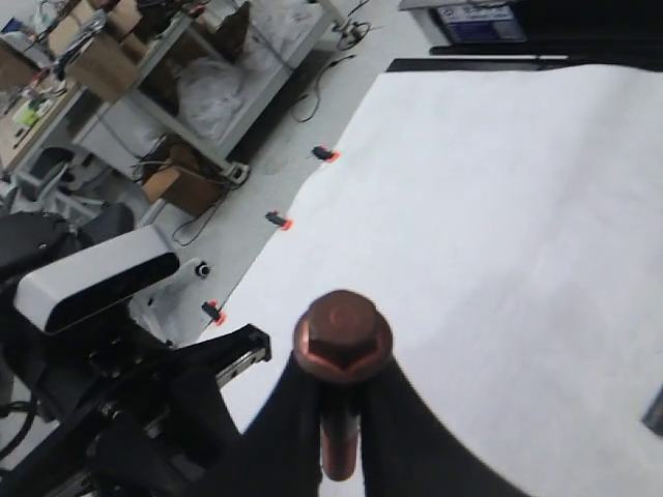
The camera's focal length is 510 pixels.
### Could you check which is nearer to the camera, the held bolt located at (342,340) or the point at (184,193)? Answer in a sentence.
The held bolt located at (342,340) is closer.

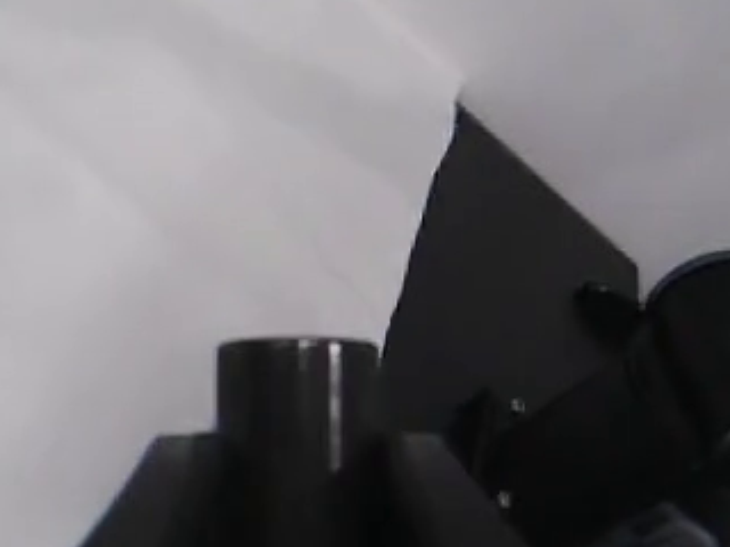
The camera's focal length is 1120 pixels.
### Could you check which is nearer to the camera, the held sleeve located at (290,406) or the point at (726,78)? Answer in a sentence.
The held sleeve located at (290,406) is closer.

